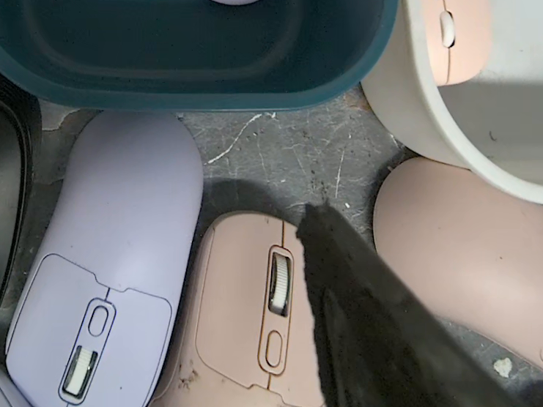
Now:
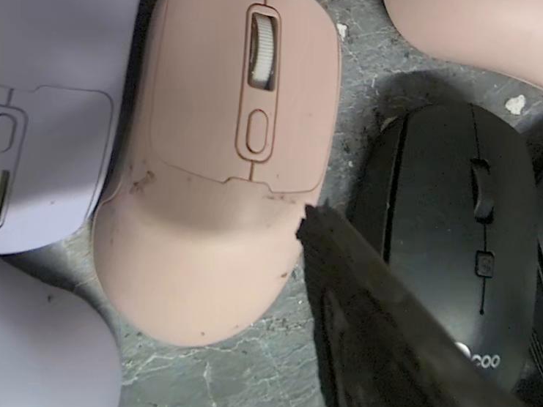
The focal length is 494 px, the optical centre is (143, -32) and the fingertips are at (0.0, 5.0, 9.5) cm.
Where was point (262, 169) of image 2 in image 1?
[277, 381]
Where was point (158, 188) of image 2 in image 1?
[199, 386]
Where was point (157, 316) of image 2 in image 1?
out of view
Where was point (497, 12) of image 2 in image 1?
[459, 276]
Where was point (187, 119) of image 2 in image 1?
[223, 331]
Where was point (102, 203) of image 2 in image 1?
[156, 395]
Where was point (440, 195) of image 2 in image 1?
out of view
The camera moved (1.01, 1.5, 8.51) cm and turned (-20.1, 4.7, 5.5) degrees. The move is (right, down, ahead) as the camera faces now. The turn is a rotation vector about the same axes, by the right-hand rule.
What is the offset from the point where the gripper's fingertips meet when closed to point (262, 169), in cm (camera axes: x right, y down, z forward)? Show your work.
In image 1: (277, 381)
Lens distortion: small, but non-square pixels can throw off triangulation
Estimated depth ≈ 12.6 cm
Right of the camera ≈ 3.0 cm
Down from the camera ≈ 4.8 cm
Offset = (right, down, depth) - fingertips = (3.0, 4.8, 12.6) - (0.0, 5.0, 9.5) = (3.0, -0.2, 3.1) cm
Is that point where the fingertips would close? no
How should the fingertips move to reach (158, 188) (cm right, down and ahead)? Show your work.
In image 1: (199, 386)
Lens distortion: small, but non-square pixels can throw off triangulation
Estimated depth ≈ 12.7 cm
Right of the camera ≈ 0.4 cm
Down from the camera ≈ 5.3 cm
Offset = (right, down, depth) - fingertips = (0.4, 5.3, 12.7) - (0.0, 5.0, 9.5) = (0.4, 0.3, 3.2) cm
Is that point where the fingertips would close? no
